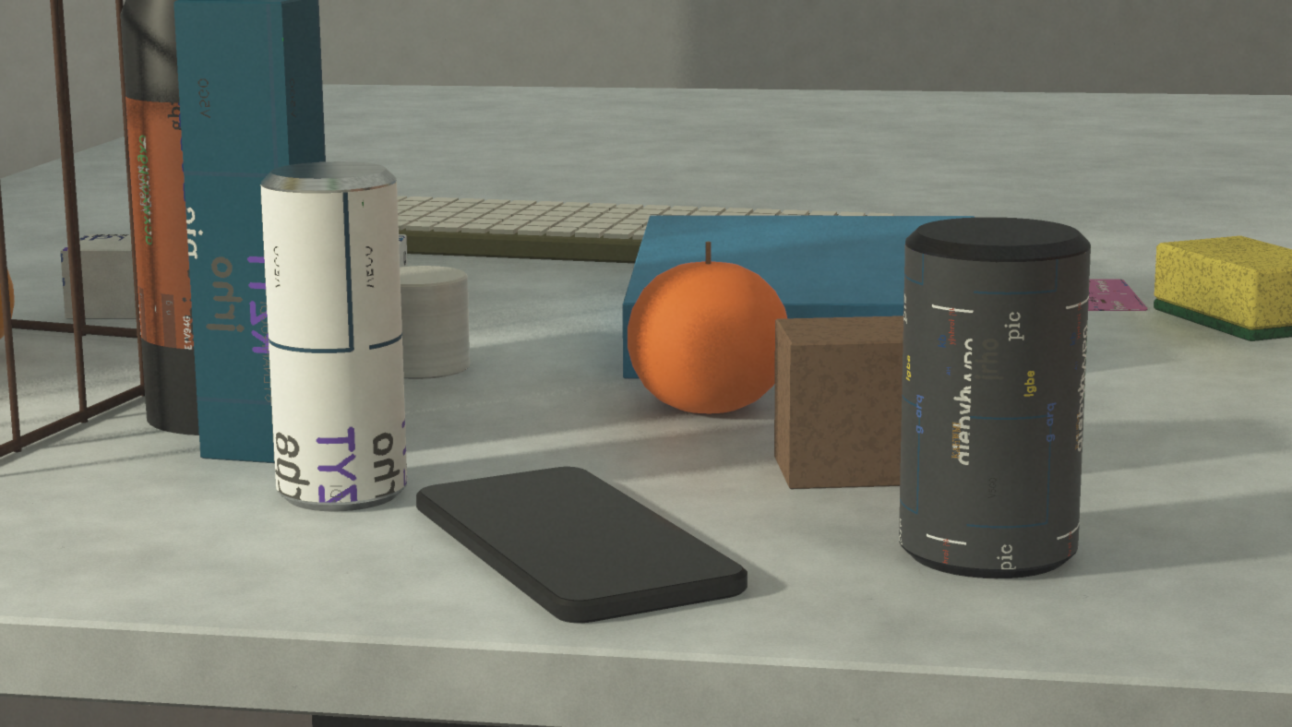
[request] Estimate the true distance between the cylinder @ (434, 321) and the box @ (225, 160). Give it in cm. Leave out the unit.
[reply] 19.0
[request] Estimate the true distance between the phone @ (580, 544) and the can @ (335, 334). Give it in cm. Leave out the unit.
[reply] 13.3
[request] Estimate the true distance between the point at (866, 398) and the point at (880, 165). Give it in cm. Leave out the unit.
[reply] 89.3
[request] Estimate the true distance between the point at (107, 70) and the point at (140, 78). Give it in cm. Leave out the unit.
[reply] 101.3
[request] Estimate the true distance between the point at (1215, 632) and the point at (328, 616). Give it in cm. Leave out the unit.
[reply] 30.2
